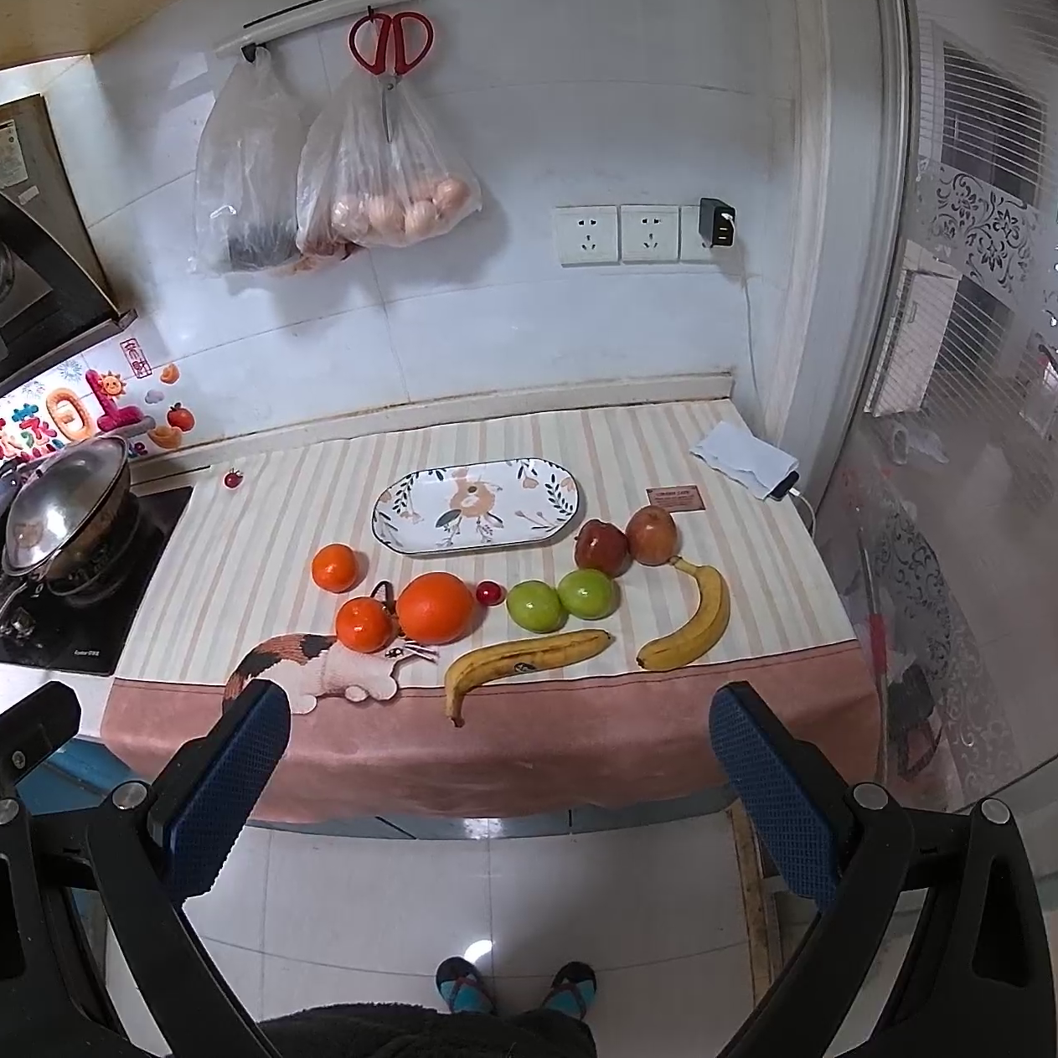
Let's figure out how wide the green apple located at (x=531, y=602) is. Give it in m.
My estimate is 0.054 metres.
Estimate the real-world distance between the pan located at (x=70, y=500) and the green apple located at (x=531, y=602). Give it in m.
Roughly 0.697 metres in a straight line.
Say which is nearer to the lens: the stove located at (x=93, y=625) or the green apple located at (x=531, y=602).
The green apple, I think.
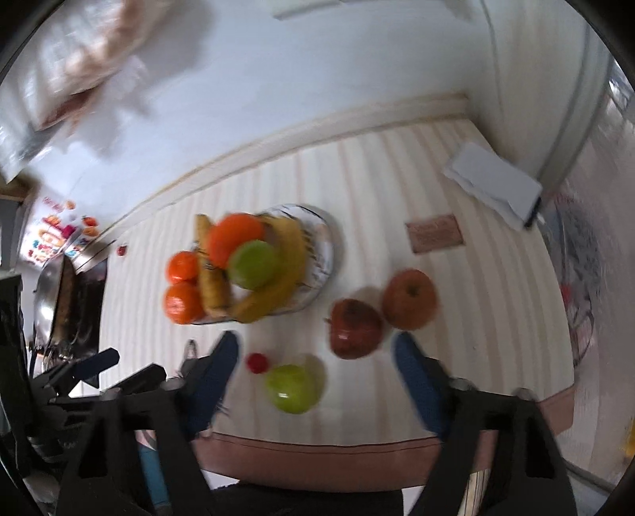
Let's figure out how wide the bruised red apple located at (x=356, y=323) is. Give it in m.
My estimate is 0.052 metres.
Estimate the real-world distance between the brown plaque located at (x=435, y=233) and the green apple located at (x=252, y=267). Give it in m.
Roughly 0.229 metres in a straight line.
